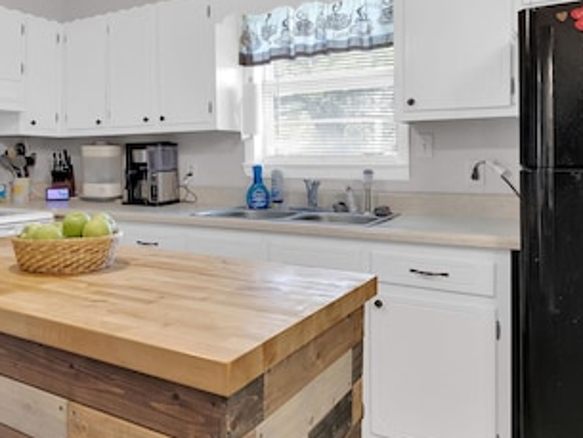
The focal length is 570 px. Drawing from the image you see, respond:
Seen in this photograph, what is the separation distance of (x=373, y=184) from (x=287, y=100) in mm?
738

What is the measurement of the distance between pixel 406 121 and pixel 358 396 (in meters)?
1.63

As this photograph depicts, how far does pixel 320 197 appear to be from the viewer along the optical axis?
3.17 meters

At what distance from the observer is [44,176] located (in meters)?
3.93

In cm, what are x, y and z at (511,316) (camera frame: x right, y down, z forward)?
(76, 33, 219)

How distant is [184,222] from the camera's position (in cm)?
285

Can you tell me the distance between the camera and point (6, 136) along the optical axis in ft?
11.9

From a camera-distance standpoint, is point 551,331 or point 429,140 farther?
point 429,140

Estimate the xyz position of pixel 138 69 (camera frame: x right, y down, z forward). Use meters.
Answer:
(-0.95, -0.93, 3.38)

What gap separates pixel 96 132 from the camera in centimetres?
356

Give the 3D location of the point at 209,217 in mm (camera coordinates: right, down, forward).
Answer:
(-425, -14, 2875)

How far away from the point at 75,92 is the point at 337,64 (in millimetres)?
1753

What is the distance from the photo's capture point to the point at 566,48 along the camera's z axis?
1.85 m

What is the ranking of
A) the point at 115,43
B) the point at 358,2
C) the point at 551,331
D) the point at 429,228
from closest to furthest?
the point at 551,331 < the point at 429,228 < the point at 358,2 < the point at 115,43

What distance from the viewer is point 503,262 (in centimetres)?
219

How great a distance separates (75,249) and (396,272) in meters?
1.43

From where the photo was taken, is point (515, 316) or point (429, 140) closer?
point (515, 316)

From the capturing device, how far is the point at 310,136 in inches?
129

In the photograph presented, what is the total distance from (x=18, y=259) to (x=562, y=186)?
1.61 m

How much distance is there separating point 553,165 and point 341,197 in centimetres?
133

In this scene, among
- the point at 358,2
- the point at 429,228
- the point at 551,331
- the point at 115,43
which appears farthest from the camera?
the point at 115,43

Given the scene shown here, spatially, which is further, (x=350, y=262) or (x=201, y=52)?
(x=201, y=52)

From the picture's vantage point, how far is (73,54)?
3.62 meters
